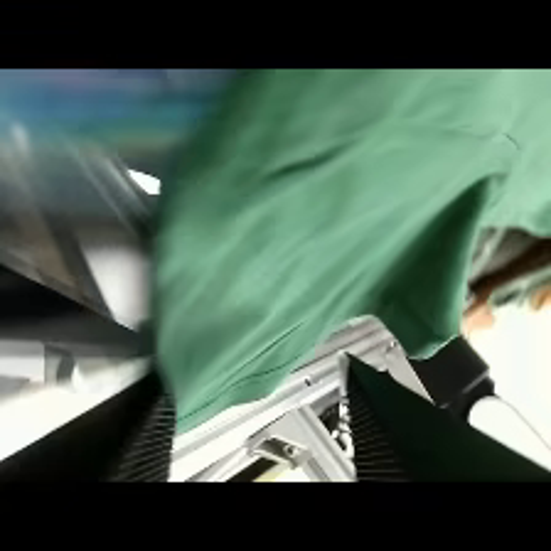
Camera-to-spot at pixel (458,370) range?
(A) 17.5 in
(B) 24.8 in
(B) 24.8 in
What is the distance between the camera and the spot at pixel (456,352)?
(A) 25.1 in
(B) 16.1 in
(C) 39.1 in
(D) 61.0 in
(A) 25.1 in
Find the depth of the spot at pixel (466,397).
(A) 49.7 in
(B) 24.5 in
(B) 24.5 in
